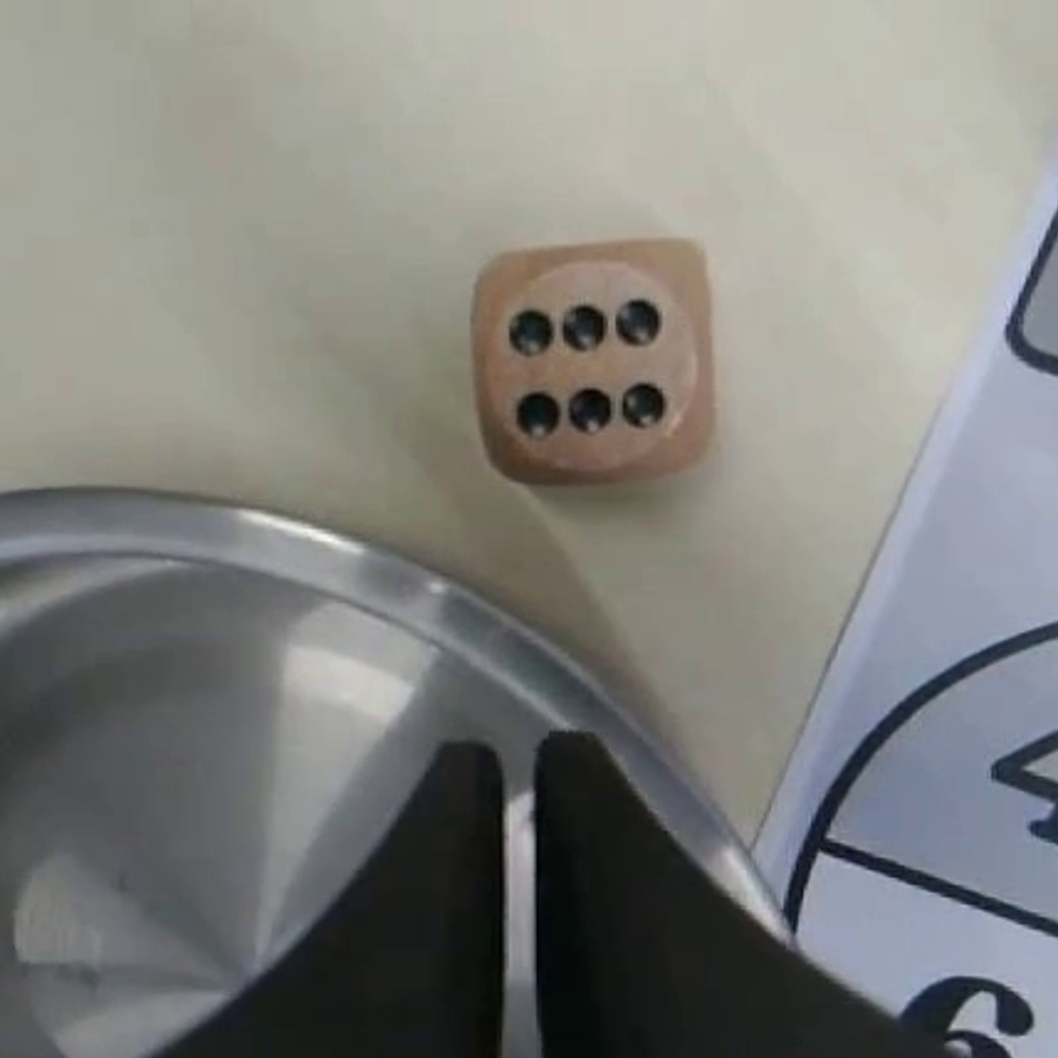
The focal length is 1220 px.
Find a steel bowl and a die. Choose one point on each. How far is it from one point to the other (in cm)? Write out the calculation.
Steel bowl: pixel (38, 760), depth ~ 19.7 cm
Die: pixel (594, 332), depth ~ 15.0 cm
Offset in the image plane ~ 10.4 cm
Depth offset = 19.7 - 15.0 = 4.7 cm
Straight-line distance = sqrt(offset in the image plane**2 + depth offset**2) = sqrt(10.4**2 + 4.7**2) = 11.4 cm
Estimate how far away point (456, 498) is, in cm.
18.3
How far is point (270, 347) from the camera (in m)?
0.183
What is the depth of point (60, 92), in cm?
18.0
